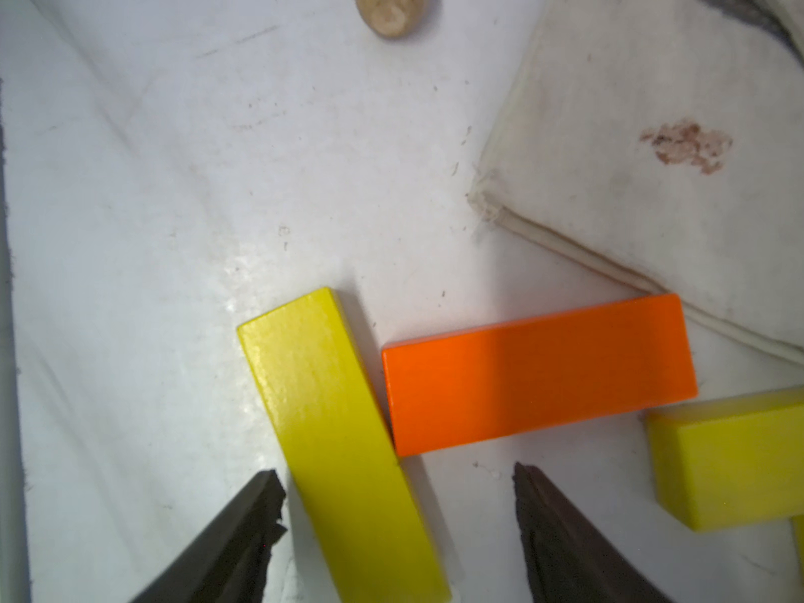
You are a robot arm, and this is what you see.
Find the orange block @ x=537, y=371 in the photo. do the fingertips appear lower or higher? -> lower
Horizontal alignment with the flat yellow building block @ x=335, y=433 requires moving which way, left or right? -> left
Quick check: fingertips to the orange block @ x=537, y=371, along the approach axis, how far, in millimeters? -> ~17 mm
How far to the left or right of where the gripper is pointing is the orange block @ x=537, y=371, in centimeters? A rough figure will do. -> right by 4 cm
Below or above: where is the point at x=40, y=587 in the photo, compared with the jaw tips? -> below
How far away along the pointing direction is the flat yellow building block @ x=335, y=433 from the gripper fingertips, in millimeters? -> ~8 mm
